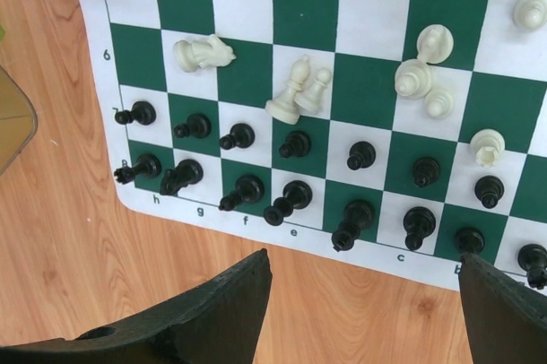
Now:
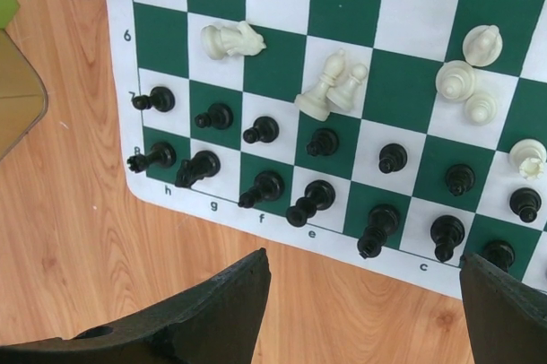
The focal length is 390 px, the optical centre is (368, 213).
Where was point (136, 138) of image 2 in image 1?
[123, 151]
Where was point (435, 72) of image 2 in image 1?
[394, 71]
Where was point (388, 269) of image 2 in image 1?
[368, 261]
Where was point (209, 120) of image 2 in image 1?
[187, 130]
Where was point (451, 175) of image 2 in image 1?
[417, 168]
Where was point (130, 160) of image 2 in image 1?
[117, 172]
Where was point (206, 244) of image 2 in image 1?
[196, 248]
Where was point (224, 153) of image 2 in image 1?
[205, 161]
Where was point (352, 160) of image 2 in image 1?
[325, 159]
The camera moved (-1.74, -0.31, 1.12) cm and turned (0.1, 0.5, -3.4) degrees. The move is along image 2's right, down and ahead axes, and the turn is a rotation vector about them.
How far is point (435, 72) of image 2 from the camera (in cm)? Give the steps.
Match in image 1: (394, 71)
Lens distortion: small
Corrected for the turn = (394, 71) rotated by (-0.1, -0.5, 3.4) degrees = (399, 74)
Shift in x = 399 - 435 = -36 px
Pixels from centre = 399 - 368 = 31 px
Depth = (focal length · move right - pixels from centre · move ahead) / shift = (390 · (-1.74) - 31 · 1.12) / (-36) = (-678.6 - 34.72) / (-36) = -713.32 / (-36) = 19.8 cm
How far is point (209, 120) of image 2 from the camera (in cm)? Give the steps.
Match in image 1: (187, 130)
Lens distortion: small
Corrected for the turn = (187, 130) rotated by (-0.1, -0.5, 3.4) degrees = (188, 120)
Shift in x = 188 - 209 = -21 px
Pixels from centre = 188 - 368 = -180 px
Depth = (focal length · move right - pixels from centre · move ahead) / shift = (390 · (-1.74) - (-180) · 1.12) / (-21) = (-678.6 - (-201.6)) / (-21) = -477 / (-21) = 22.7 cm
